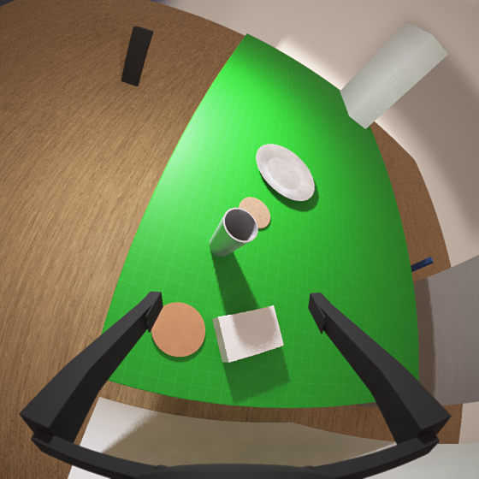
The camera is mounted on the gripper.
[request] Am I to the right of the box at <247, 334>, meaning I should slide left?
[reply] Nope
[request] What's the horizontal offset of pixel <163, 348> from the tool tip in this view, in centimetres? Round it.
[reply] Left 12 centimetres
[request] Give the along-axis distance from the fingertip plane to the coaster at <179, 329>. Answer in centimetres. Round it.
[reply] 21 centimetres
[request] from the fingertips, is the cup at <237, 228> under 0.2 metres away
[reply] Nope
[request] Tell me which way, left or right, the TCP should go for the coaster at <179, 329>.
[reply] Left
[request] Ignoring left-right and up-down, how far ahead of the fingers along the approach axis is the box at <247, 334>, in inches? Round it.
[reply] 9 inches
